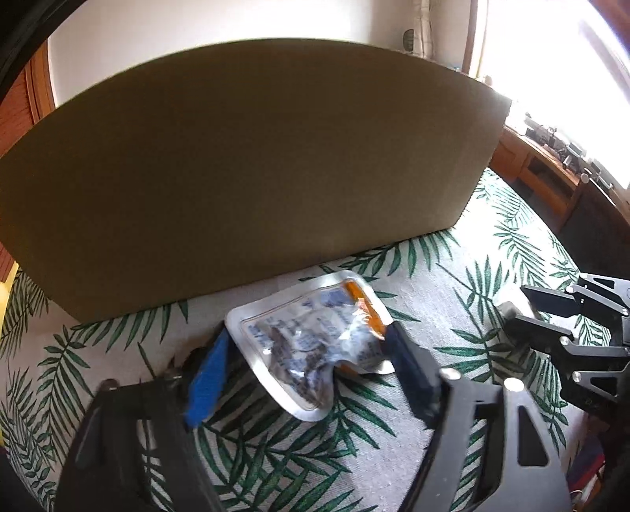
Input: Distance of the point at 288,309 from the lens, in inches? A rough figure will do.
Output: ~4 in
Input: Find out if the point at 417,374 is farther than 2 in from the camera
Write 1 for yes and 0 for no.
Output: 1
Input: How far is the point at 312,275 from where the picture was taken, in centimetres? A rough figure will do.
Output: ~15 cm
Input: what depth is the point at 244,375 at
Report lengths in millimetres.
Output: ~107 mm
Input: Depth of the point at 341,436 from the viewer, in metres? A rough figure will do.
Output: ~0.09 m
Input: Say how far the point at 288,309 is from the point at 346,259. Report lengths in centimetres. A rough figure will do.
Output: ~6 cm
